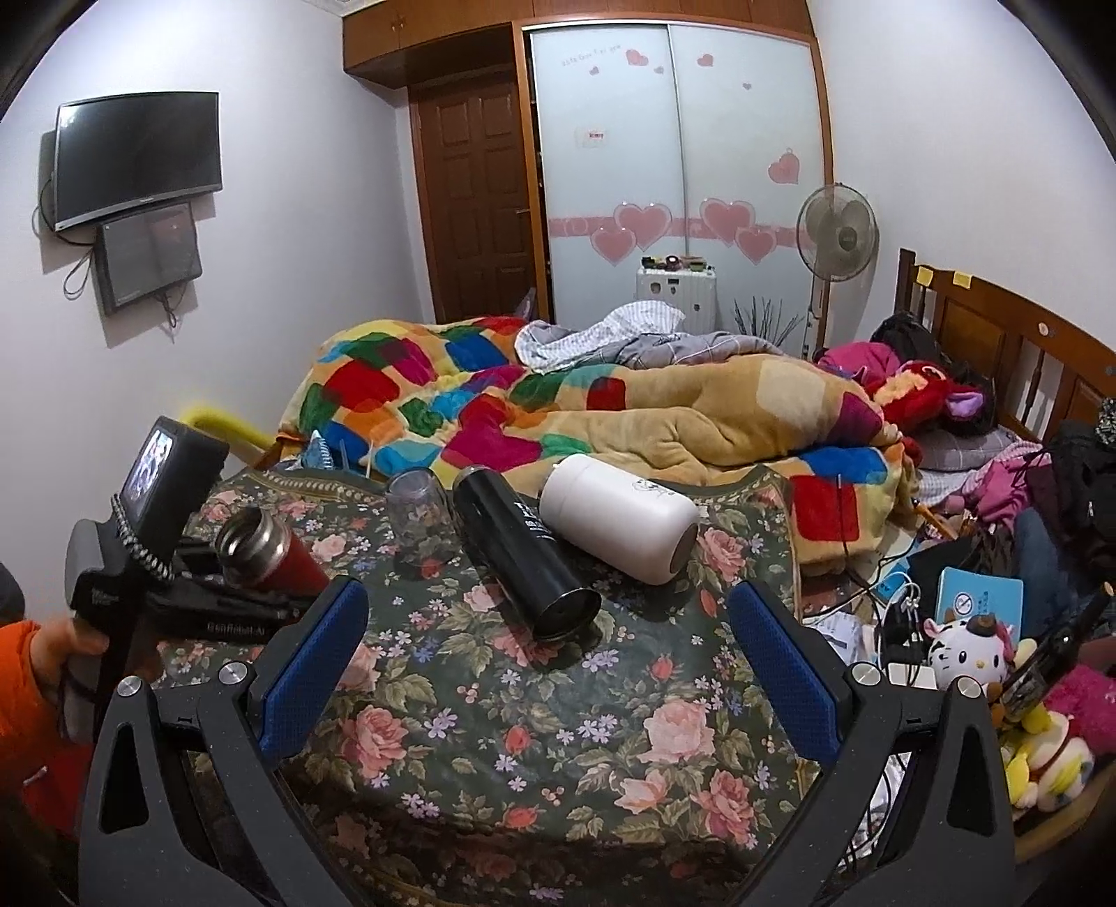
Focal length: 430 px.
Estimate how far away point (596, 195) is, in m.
1.854
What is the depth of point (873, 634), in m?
0.442
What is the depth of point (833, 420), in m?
0.619
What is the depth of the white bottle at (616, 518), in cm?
37.3
